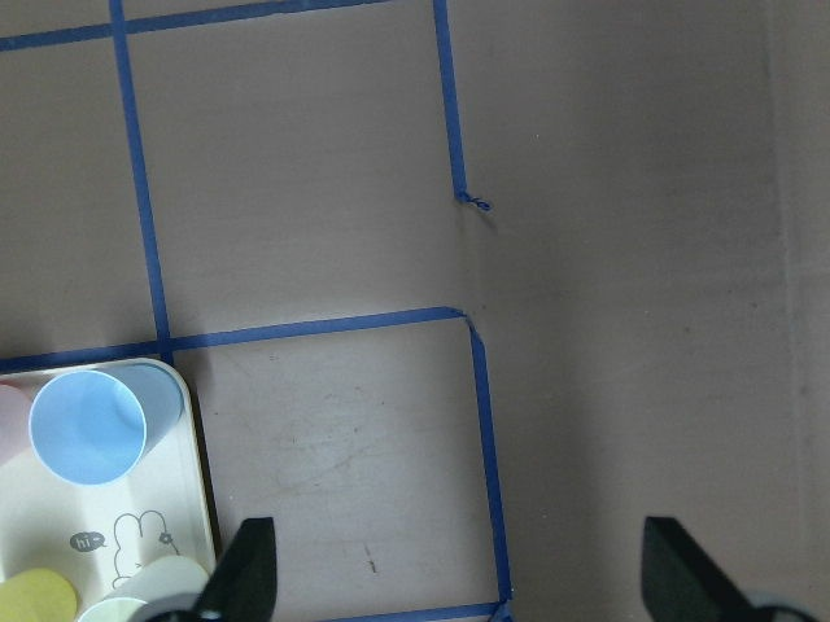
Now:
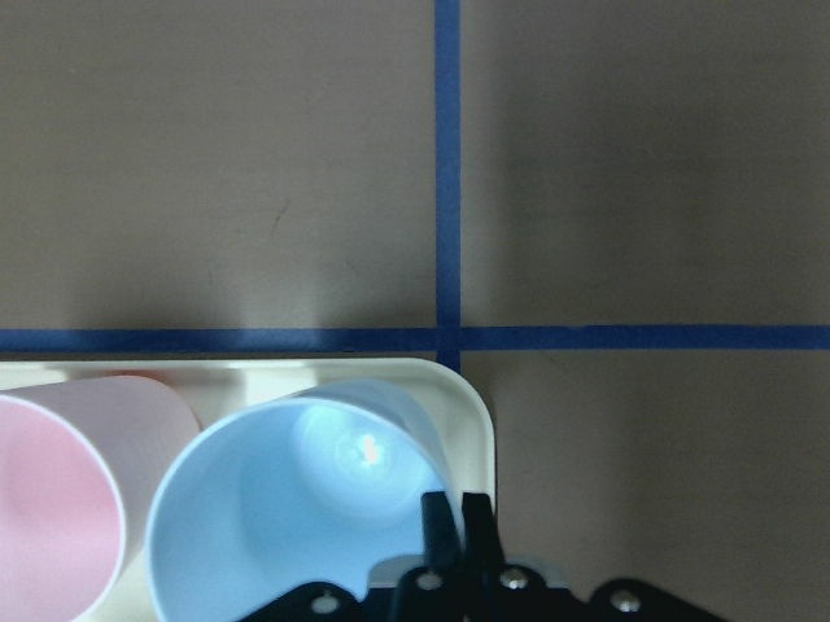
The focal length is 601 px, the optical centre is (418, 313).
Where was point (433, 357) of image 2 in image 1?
[158, 355]
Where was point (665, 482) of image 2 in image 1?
[291, 409]
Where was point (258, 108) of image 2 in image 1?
[48, 234]
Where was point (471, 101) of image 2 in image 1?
[158, 219]
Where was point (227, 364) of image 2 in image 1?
[46, 372]
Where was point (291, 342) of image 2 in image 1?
[81, 356]
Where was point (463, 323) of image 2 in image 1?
[172, 336]
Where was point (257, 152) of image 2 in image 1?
[50, 257]
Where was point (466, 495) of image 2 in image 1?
on the gripper
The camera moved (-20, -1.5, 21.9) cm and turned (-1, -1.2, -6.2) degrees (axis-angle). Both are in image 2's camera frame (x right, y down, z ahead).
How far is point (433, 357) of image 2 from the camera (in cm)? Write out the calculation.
Same point in image 1: (158, 355)
Lens distortion: small
With the camera's turn undone = (158, 355) rotated by (1, 1.2, 6.2) degrees = (171, 317)
Parallax in x = 171 - 433 = -262 px
Pixels from centre = 171 - 418 = -247 px
Depth = (focal length * move right - pixels from centre * move ahead) / parallax = (601 * (-20) - (-247) * 21.9) / (-262) = (-12020 - (-5409.3)) / (-262) = -6610.7 / (-262) = 25.2 cm
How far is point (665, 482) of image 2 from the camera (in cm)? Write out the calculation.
Same point in image 1: (291, 409)
Lens distortion: small
With the camera's turn undone = (291, 409) rotated by (1, 1.2, 6.2) degrees = (295, 384)
Parallax in x = 295 - 665 = -370 px
Pixels from centre = 295 - 418 = -123 px
Depth = (focal length * move right - pixels from centre * move ahead) / parallax = (601 * (-20) - (-123) * 21.9) / (-370) = (-12020 - (-2693.7)) / (-370) = -9326.3 / (-370) = 25.2 cm
